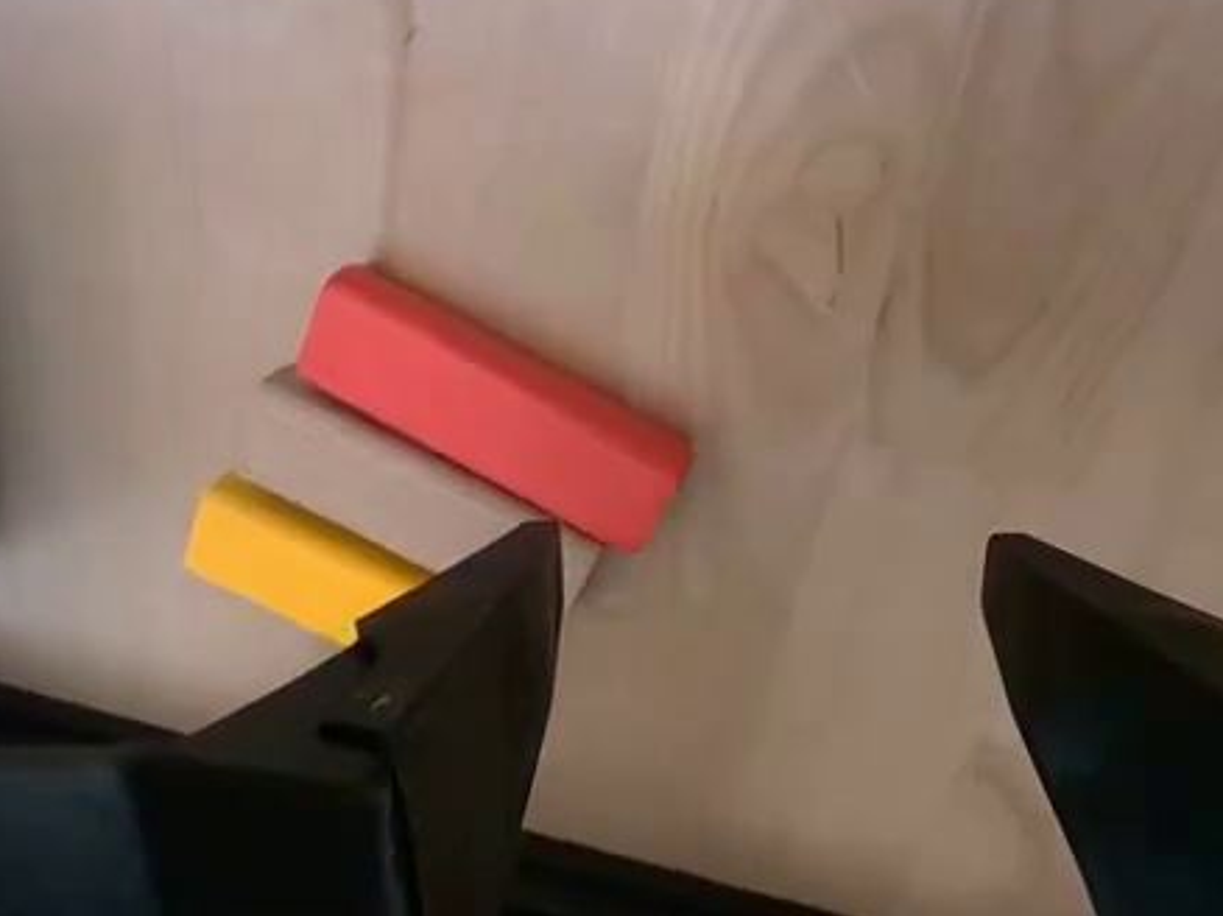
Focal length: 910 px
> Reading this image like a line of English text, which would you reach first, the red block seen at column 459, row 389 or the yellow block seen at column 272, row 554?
the yellow block
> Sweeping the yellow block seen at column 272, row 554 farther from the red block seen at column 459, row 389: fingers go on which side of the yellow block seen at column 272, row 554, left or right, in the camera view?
right
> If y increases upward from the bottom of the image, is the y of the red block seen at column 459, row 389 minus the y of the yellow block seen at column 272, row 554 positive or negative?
positive
